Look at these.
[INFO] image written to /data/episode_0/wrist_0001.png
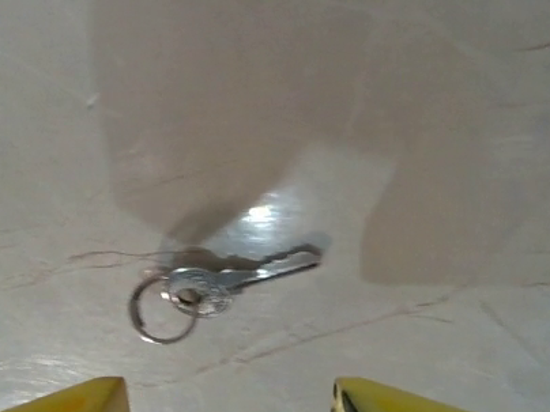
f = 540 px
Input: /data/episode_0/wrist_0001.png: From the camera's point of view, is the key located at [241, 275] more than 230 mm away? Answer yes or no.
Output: No.
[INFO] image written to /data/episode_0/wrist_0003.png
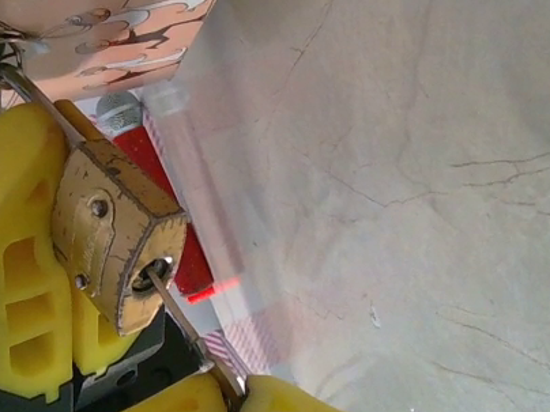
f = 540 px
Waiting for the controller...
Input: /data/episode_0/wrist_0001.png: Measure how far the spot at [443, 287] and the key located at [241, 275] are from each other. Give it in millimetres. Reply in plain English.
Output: Estimated: 40 mm.
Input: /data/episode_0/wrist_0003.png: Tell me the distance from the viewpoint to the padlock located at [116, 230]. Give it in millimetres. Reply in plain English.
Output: That's 97 mm.
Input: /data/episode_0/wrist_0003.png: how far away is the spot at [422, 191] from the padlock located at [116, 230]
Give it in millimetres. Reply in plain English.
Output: Just about 72 mm.
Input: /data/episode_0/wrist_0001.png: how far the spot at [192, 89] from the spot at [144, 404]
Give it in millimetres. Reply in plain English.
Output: That's roughly 88 mm.
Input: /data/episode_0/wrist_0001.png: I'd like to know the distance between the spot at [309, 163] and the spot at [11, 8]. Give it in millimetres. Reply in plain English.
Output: Best guess: 61 mm.
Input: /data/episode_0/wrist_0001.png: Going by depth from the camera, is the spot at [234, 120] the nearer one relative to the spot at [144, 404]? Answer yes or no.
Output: Yes.
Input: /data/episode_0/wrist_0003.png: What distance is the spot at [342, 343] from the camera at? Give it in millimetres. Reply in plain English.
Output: The camera is 236 mm from the spot at [342, 343].
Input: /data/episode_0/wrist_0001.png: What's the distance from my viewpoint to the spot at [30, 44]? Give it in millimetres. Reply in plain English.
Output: Estimated at 94 mm.
